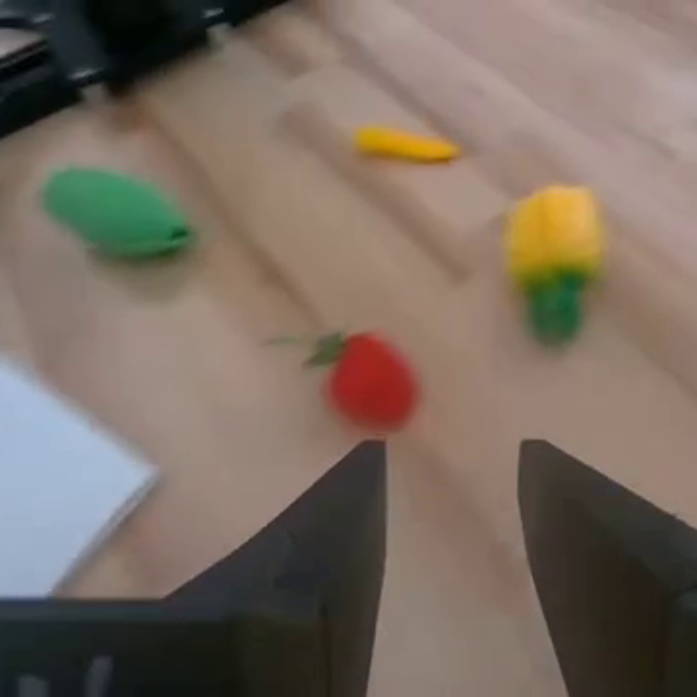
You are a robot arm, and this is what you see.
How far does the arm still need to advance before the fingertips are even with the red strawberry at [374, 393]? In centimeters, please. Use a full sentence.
The along-axis distance from the fingertips to the red strawberry at [374, 393] works out to 16.4 cm.
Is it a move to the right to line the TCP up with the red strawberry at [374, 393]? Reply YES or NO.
NO
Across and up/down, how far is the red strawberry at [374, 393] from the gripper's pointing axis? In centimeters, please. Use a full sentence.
In the gripper's frame, pointing the fingers straight at the red strawberry at [374, 393] calls for a shift of 2.3 cm to the left and 6.2 cm down.
